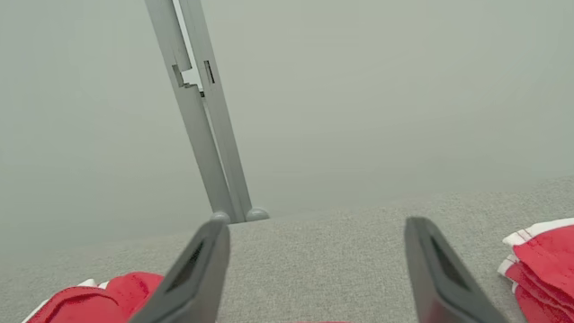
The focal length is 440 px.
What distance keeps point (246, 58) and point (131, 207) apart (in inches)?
13.68

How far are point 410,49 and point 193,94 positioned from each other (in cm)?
34.9

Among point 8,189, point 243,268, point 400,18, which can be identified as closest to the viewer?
point 243,268

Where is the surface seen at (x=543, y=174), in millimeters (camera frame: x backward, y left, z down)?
(-739, -439, 21)

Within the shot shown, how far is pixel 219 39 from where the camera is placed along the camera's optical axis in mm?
696

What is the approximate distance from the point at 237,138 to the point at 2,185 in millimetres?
448

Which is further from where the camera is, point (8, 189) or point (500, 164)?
point (8, 189)

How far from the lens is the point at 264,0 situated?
67.1 cm

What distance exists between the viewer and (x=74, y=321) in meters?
0.27

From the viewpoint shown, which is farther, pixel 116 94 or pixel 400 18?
pixel 116 94

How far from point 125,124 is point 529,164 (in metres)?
0.68

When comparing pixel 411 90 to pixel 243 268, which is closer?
pixel 243 268

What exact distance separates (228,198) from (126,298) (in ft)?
1.66

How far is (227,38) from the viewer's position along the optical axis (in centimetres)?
69.5

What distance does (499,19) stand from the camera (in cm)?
65.9

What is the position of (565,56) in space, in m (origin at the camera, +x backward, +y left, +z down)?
(-0.671, -0.426, -0.161)

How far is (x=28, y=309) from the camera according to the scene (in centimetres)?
38.7

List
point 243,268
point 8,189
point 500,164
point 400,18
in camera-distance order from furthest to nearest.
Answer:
point 8,189 > point 500,164 > point 400,18 > point 243,268

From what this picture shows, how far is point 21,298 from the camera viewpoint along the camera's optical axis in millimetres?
411

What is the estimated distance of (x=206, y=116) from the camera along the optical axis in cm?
74.9

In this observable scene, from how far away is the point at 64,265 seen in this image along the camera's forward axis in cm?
46.3

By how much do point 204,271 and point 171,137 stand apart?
698 mm

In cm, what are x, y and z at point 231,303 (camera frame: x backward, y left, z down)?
(-33.9, 4.3, 11.1)
